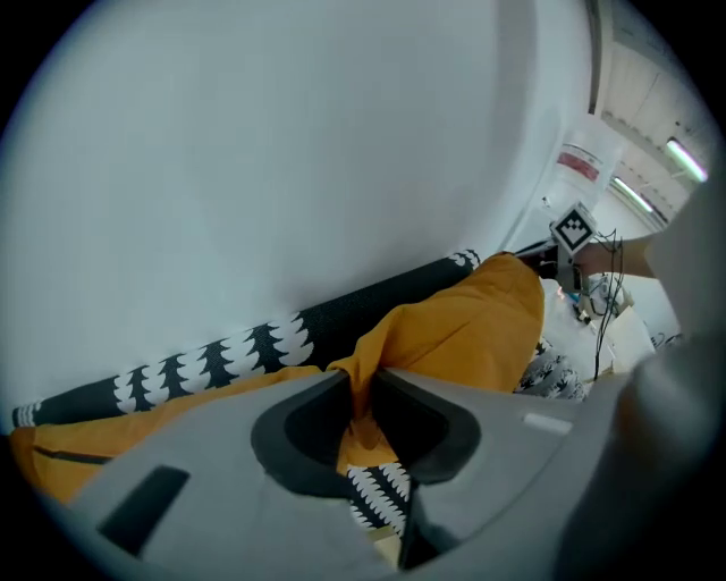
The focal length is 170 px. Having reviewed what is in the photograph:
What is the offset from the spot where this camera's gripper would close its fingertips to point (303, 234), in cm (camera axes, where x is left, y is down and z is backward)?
(6.9, -10.8, -5.3)

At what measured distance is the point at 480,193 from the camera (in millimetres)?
295

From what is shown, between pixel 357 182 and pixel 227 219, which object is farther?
pixel 357 182

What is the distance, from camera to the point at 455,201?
26.5cm

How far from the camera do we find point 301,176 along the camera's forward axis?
124 millimetres

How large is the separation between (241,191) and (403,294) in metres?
0.268

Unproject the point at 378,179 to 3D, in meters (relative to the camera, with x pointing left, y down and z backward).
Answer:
(-0.015, -0.116, -0.165)

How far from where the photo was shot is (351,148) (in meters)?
0.127

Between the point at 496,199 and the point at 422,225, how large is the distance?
30.5cm

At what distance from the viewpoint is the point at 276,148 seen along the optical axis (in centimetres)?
9.8

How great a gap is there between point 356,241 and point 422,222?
0.400 feet

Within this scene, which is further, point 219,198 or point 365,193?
point 365,193

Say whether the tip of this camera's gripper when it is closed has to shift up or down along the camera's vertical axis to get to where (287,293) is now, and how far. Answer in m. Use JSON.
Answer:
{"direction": "up", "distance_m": 0.047}

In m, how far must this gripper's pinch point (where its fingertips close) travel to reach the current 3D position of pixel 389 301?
0.178

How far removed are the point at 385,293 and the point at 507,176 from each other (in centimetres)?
45.0

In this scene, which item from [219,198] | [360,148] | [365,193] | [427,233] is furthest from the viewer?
[427,233]

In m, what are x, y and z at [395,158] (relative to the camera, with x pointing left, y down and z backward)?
(-0.033, -0.139, -0.155)

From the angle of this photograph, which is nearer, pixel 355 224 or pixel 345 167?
pixel 345 167

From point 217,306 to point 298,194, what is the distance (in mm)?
146

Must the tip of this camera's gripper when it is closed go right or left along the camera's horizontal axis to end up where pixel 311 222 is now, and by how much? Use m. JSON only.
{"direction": "left", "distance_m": 0.060}

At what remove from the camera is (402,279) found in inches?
12.14

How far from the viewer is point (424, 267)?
34.2cm

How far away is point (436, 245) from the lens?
0.328 meters

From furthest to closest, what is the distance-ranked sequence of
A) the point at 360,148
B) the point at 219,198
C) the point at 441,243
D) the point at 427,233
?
the point at 441,243 > the point at 427,233 > the point at 360,148 > the point at 219,198

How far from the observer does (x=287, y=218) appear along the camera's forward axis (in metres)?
0.142

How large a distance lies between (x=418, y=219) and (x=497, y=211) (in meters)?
0.381

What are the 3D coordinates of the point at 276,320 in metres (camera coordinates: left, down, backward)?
(0.116, 0.043, -0.210)
